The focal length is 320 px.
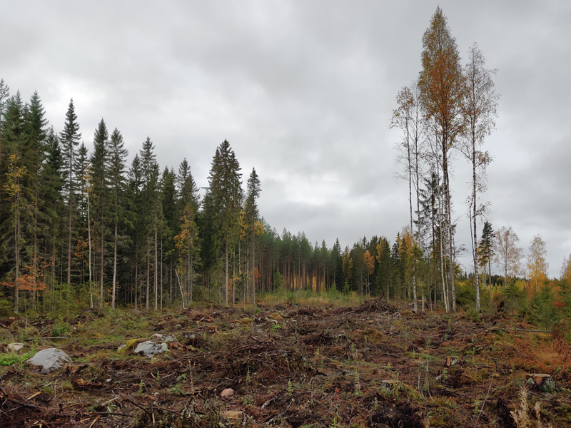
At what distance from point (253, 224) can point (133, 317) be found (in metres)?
19.2

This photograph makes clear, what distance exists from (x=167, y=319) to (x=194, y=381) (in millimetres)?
12840

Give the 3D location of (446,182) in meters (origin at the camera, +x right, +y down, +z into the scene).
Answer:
(8.96, -1.71, 16.96)

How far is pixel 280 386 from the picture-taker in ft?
20.9

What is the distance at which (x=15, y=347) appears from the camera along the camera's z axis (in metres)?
10.7

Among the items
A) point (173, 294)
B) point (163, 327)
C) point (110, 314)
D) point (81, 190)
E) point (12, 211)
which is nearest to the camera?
point (163, 327)

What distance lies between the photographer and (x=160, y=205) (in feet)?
115

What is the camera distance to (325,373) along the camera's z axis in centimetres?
728

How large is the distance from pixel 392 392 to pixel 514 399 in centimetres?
182

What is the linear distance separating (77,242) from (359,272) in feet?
173

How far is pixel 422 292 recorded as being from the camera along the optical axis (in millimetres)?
21382

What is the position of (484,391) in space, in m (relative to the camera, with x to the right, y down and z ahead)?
(3.50, 3.12, 5.30)

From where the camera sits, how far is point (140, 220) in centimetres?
3829

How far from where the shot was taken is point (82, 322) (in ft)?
60.3

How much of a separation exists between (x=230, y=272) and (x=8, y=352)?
29.4 m

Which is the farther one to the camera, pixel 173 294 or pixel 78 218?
pixel 173 294

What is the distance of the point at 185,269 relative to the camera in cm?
3851

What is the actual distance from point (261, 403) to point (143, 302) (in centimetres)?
4049

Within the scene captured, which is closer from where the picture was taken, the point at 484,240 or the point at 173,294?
the point at 484,240

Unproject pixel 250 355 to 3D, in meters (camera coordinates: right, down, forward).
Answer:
(-0.80, 3.36, 7.68)

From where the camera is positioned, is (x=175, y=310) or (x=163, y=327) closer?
(x=163, y=327)

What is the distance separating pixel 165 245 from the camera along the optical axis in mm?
38057

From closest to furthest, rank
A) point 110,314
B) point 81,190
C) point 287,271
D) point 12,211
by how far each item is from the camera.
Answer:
1. point 110,314
2. point 12,211
3. point 81,190
4. point 287,271
